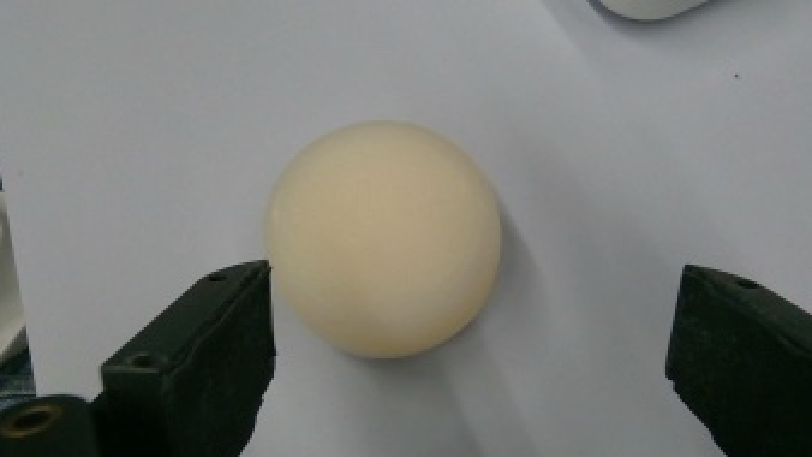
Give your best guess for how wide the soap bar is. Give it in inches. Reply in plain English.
Roughly 2.4 in.
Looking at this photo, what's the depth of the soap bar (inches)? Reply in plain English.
I'd estimate 5.1 in.
